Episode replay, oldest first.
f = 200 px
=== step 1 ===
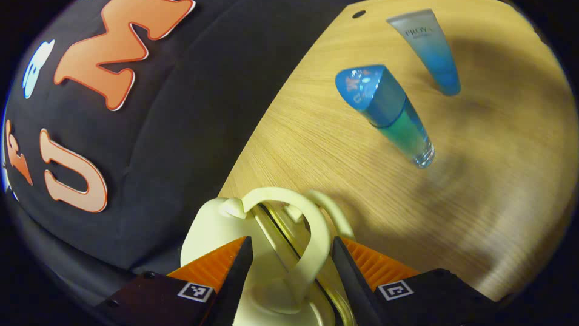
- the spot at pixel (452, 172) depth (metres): 0.159
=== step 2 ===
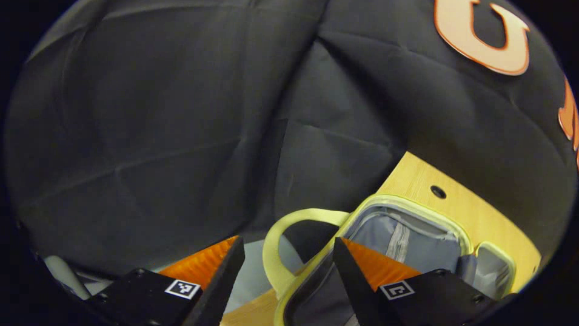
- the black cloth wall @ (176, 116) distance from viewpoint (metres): 0.384
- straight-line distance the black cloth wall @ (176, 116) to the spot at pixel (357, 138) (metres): 0.558
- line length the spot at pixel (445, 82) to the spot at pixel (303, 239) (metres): 0.904
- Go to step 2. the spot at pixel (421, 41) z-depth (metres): 0.339
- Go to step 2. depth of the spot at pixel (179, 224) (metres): 0.555
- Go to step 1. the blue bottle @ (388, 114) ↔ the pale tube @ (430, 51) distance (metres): 0.127
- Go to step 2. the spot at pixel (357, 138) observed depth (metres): 0.634
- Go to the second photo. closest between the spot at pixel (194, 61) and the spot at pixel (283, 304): spot at pixel (283, 304)
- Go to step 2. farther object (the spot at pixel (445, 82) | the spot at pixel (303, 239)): spot at pixel (303, 239)
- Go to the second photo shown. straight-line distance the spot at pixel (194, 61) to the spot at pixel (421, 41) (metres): 0.591
